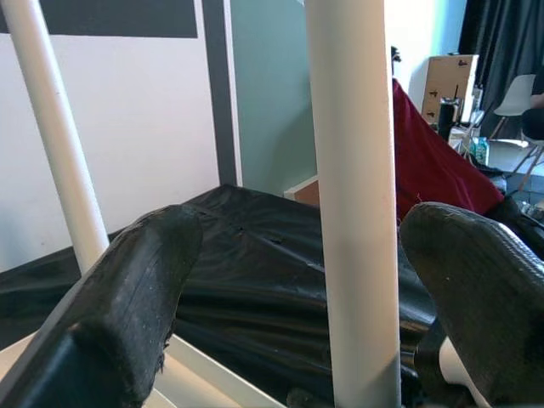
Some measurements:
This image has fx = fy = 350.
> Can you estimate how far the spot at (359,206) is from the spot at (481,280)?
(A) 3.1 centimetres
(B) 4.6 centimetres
A
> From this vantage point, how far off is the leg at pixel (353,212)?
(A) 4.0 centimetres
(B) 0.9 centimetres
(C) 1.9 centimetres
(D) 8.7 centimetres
D
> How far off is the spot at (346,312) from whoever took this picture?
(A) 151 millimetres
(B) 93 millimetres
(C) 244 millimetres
B
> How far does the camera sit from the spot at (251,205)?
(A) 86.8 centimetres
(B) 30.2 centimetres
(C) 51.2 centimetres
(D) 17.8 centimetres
A
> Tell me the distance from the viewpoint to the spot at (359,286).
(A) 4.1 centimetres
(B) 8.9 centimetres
B
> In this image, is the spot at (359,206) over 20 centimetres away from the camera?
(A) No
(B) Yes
A
